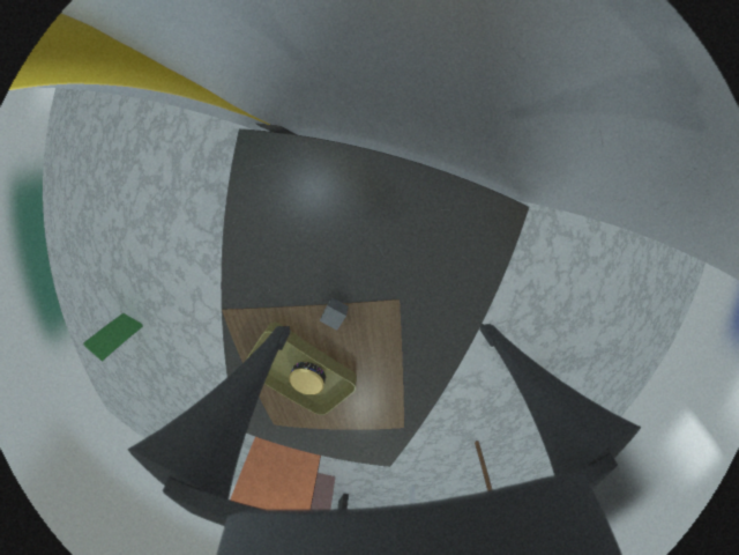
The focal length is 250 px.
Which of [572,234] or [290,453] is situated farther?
[290,453]

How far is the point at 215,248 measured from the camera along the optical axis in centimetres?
135.5

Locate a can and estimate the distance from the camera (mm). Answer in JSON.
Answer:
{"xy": [307, 378], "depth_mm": 532}

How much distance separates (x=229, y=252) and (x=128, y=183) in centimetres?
179.5

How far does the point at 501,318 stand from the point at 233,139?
1929 mm

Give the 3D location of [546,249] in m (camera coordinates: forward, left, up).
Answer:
(1.273, -1.080, 0.172)

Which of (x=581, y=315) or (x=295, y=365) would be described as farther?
(x=581, y=315)

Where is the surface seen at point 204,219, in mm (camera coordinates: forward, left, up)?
(1289, 1003, 356)

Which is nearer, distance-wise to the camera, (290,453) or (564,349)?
(290,453)

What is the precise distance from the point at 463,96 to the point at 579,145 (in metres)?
0.073

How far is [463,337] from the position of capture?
523mm

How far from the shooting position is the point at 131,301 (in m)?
1.560

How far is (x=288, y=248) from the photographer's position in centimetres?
46.5

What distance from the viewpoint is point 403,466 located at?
2.158m

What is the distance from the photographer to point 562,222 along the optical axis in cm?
120.5

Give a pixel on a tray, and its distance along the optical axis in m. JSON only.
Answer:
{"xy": [293, 357], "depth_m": 0.555}

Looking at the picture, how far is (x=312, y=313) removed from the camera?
0.512 m

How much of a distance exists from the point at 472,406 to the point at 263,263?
198.1 cm

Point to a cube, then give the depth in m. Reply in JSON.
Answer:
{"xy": [334, 313], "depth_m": 0.466}

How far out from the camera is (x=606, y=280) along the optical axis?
1.318 meters
